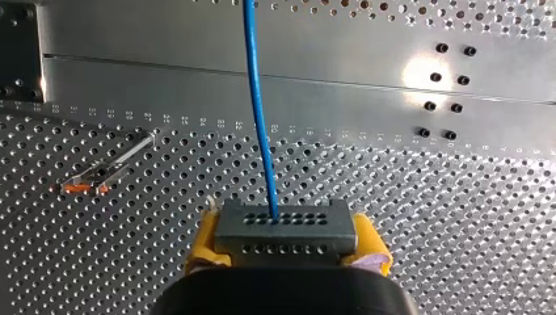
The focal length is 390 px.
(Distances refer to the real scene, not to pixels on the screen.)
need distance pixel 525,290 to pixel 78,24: 61.3 cm.
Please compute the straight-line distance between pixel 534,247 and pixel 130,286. 50.5 cm.
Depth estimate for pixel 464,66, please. 42.2 cm.
